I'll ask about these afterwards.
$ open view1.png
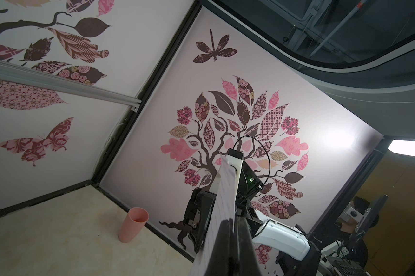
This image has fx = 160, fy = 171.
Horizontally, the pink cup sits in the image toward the left.
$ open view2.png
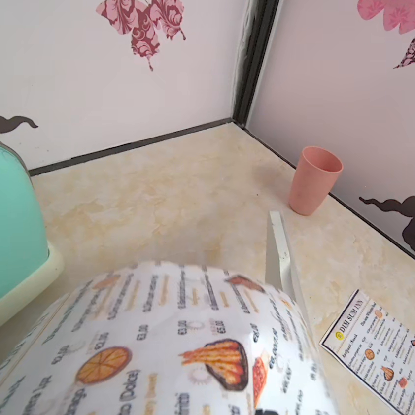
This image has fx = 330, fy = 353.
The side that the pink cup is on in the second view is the right.
